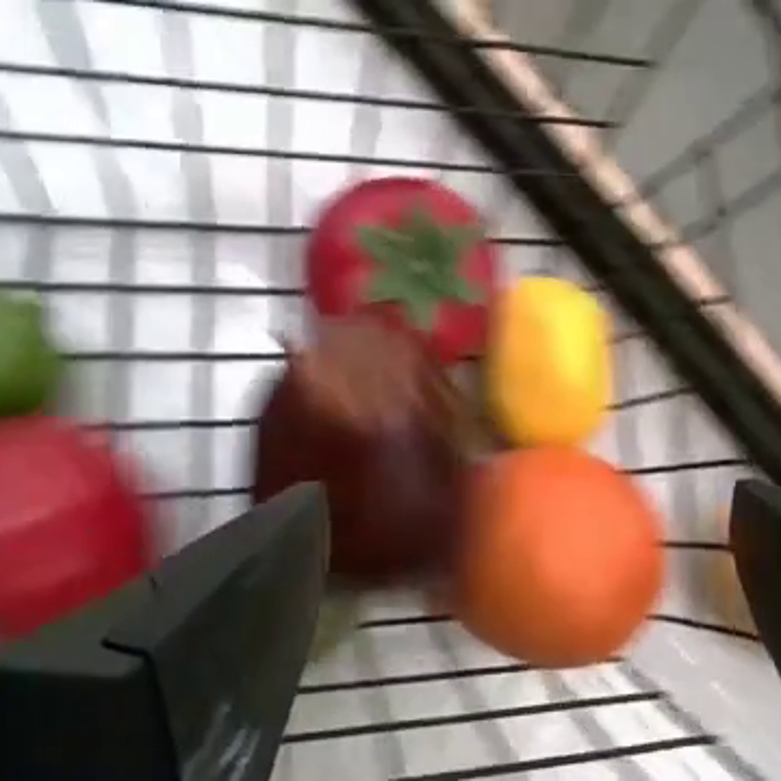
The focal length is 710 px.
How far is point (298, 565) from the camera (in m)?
0.092
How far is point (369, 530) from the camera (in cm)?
17.0
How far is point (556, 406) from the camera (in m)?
0.247
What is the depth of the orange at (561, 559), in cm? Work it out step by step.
True size: about 6.9 cm
Endpoints: (538, 664), (586, 454)
Apparent size = sqrt((586 - 538)^2 + (664 - 454)^2) = 215 px
Distance = focal length * true size / apparent size = 710 * 6.9 / 215 = 22.8 cm
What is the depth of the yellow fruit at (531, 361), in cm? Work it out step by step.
True size: about 4.4 cm
Endpoints: (489, 361), (610, 361)
Apparent size = 610 - 489 = 121 px
Distance = focal length * true size / apparent size = 710 * 4.4 / 121 = 25.8 cm
